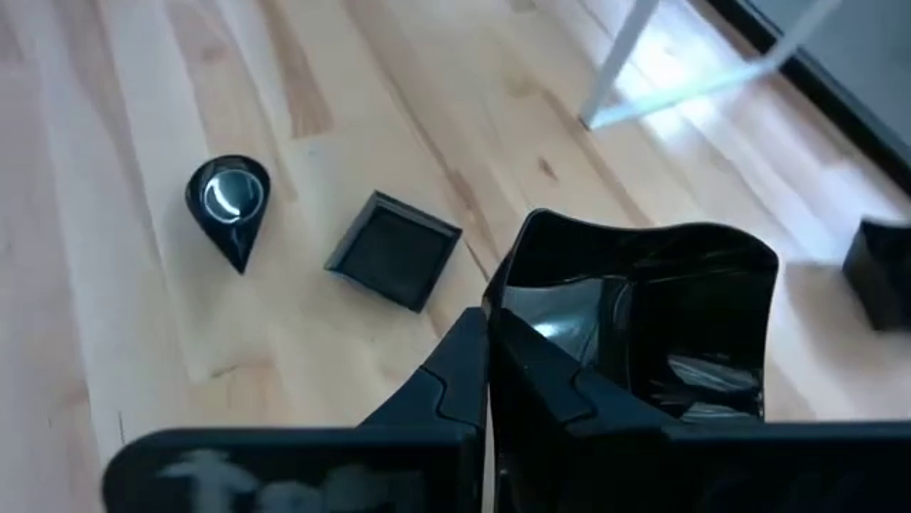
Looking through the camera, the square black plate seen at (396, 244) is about 29 centimetres away.
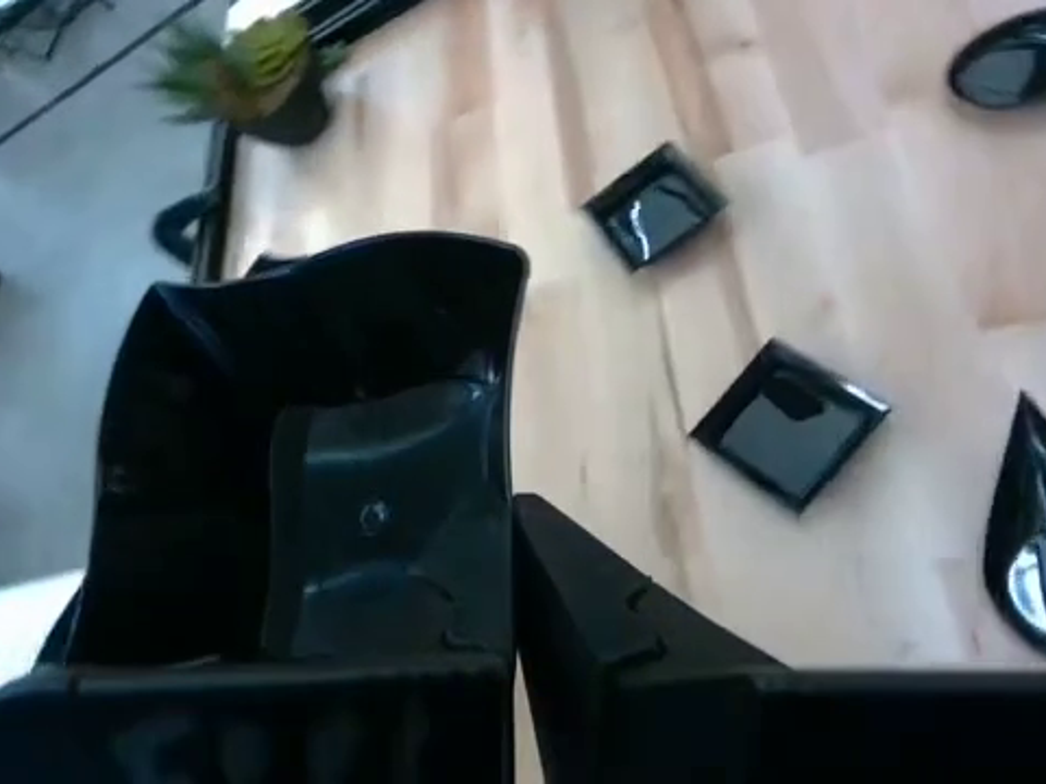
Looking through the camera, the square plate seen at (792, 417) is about 32 centimetres away.
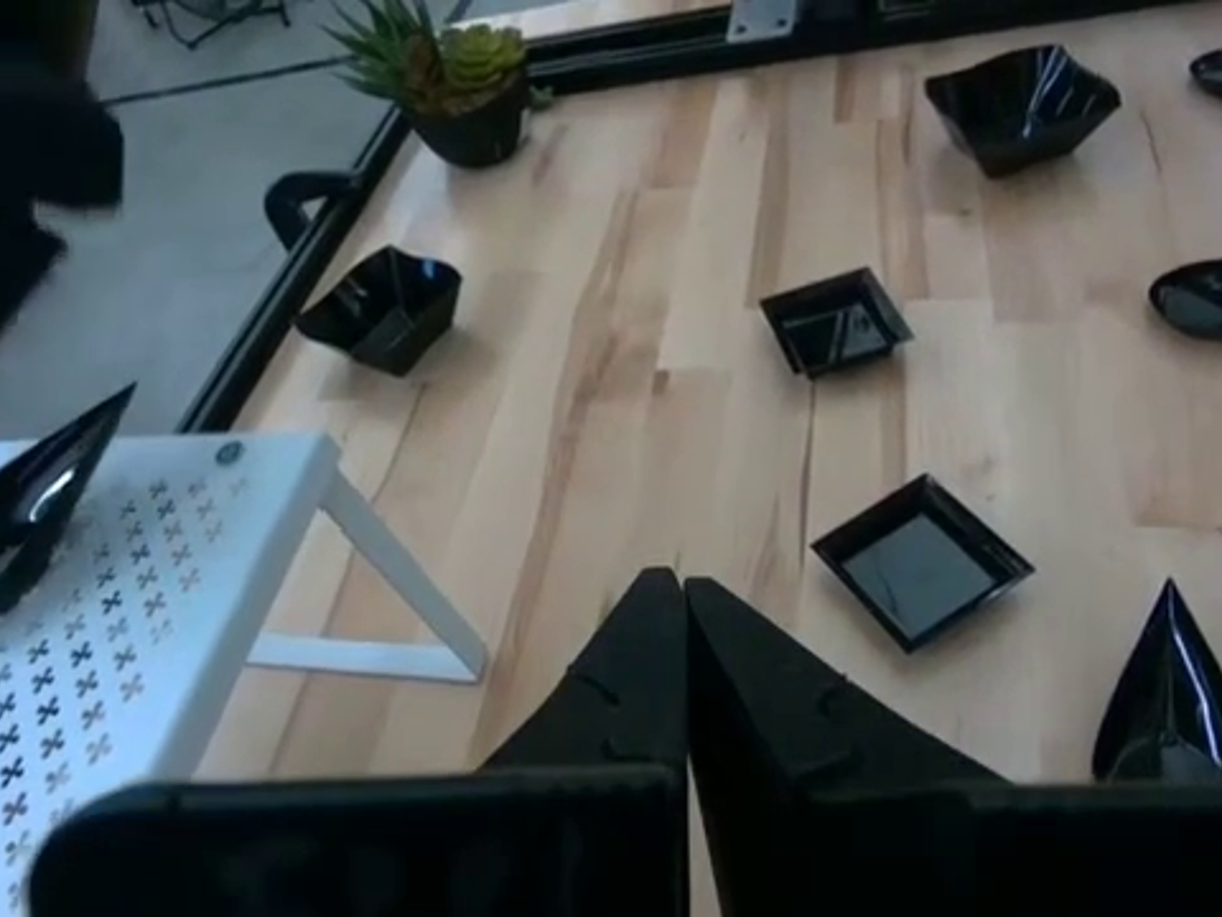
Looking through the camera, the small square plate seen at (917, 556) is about 34 centimetres away.
